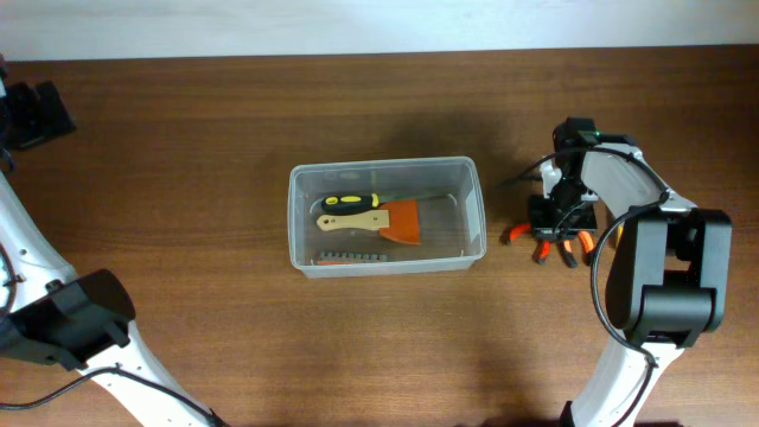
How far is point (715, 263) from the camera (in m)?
0.52
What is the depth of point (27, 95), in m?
0.63
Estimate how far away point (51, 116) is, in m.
0.65
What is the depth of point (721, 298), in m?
0.52
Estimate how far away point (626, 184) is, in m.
0.60
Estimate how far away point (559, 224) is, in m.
0.85
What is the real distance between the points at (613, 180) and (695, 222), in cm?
11.1
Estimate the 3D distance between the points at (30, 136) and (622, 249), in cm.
66.9
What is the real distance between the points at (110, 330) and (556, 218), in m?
0.63
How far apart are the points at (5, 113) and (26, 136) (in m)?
0.04
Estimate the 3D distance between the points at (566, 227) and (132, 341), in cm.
63.2
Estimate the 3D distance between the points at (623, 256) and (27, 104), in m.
0.68
